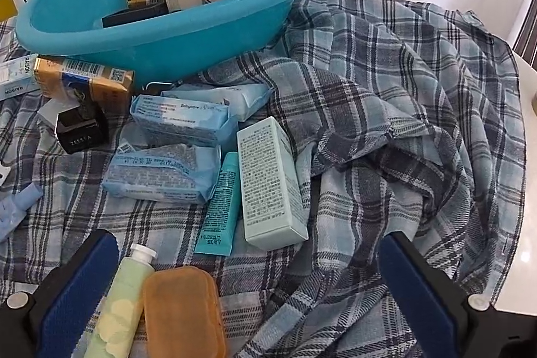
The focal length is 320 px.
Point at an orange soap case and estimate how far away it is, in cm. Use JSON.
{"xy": [184, 320], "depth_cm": 15.0}
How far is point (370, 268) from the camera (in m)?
0.168
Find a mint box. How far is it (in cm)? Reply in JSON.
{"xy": [270, 187], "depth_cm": 18.0}
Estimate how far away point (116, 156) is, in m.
0.212
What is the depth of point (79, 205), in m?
0.224
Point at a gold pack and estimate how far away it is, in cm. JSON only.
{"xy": [85, 86], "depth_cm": 23.4}
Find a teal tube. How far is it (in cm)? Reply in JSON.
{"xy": [221, 206], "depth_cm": 19.8}
